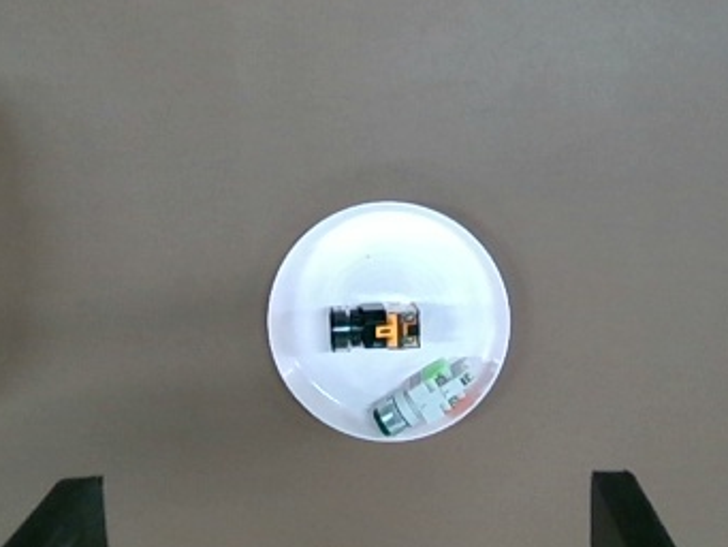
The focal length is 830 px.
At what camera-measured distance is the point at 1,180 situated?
65.9 cm

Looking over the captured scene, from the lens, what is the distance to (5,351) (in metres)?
0.680

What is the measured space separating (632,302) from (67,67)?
47.7cm

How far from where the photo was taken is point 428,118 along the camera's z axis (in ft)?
2.057

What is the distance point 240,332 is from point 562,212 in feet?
0.881

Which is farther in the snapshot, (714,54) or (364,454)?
(364,454)

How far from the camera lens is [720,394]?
64.2 centimetres

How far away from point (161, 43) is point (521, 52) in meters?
0.279

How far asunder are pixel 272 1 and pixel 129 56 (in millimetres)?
120

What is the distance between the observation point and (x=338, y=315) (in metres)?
0.630

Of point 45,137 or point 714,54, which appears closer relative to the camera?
point 714,54

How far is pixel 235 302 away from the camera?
0.661 metres

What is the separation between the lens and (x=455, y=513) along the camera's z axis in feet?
2.209

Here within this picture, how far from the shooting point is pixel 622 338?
64.2 centimetres

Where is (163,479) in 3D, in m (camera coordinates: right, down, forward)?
(-0.159, 0.163, 0.687)

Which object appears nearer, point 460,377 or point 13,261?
point 460,377

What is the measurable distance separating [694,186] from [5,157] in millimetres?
538

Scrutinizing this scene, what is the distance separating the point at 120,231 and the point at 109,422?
0.153m

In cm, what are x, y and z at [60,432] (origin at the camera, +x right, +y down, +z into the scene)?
(-24.2, 12.6, 68.7)

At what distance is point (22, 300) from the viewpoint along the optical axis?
2.207ft

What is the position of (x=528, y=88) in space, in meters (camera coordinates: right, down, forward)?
(0.126, -0.141, 0.618)
